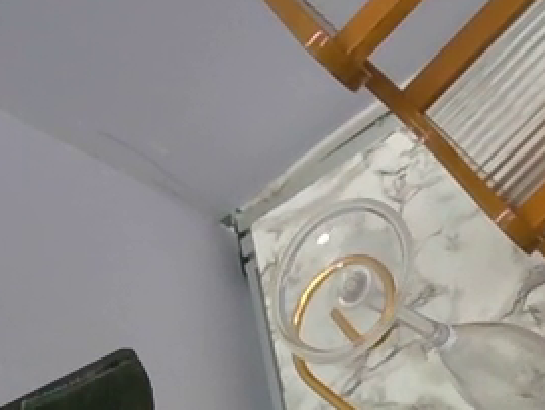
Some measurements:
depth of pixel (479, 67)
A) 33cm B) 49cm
B
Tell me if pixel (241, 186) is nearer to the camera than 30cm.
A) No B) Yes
A
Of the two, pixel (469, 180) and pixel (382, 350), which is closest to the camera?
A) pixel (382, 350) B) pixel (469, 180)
B
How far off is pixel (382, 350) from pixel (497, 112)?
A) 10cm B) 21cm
B
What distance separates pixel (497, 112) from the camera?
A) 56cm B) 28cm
A
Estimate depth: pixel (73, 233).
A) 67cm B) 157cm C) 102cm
A
